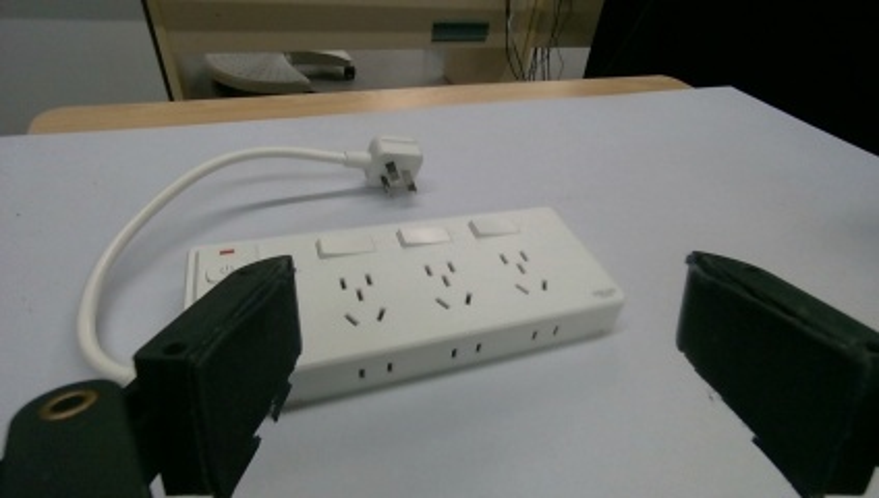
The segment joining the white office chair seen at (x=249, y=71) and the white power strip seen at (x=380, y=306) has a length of 175 centimeters.
